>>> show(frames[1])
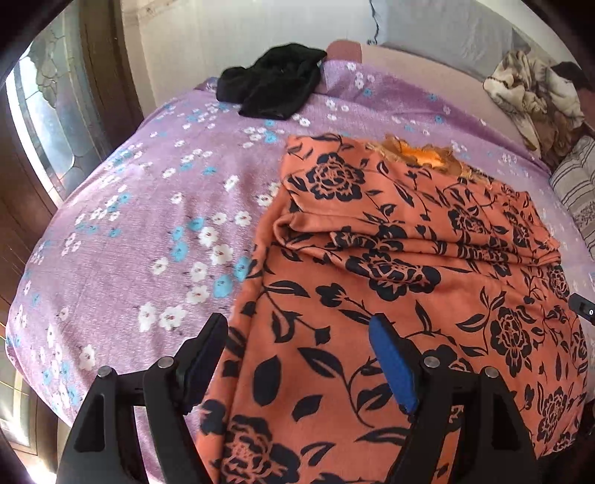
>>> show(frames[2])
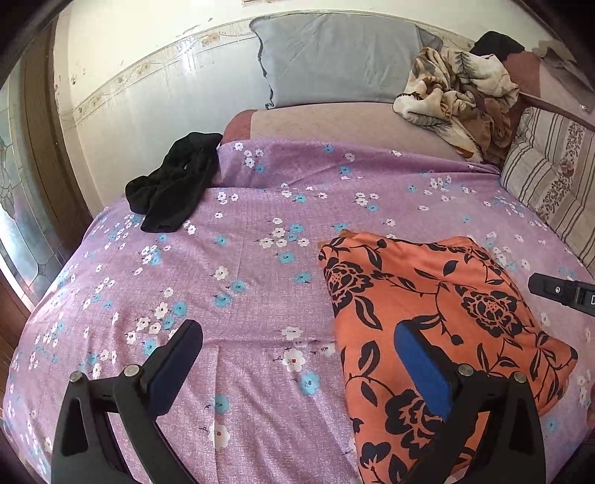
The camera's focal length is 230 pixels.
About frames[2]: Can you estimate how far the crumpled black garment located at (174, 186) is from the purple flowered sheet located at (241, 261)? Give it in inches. About 12.0 inches.
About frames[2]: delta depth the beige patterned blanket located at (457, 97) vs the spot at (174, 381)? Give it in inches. The beige patterned blanket located at (457, 97) is farther by 14.0 inches.
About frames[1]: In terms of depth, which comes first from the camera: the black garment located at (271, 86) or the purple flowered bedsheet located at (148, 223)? The purple flowered bedsheet is closer to the camera.
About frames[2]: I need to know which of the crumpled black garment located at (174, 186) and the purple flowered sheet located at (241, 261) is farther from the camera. The crumpled black garment is farther.
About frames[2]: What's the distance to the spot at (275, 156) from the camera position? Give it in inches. I'd say 19.8 inches.
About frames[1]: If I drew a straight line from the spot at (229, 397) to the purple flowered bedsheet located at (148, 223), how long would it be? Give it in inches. Straight line: 7.7 inches.
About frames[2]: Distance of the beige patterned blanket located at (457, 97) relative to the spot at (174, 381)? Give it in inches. 32.5 inches
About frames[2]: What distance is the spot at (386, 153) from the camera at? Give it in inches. Depth: 18.6 inches.
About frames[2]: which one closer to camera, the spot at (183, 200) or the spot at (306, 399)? The spot at (306, 399) is nearer.
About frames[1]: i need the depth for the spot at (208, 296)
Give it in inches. Its depth is about 6.6 inches.
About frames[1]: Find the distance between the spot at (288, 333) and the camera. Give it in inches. It's about 5.9 inches away.
